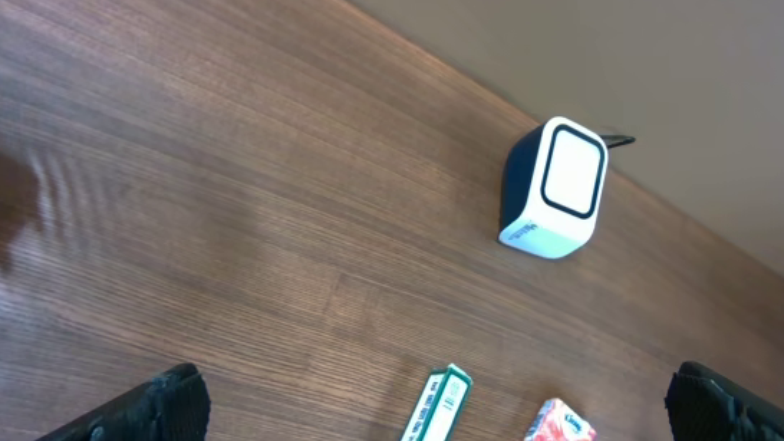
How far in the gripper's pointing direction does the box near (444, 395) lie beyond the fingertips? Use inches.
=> The box near (444, 395): 7.6 in.
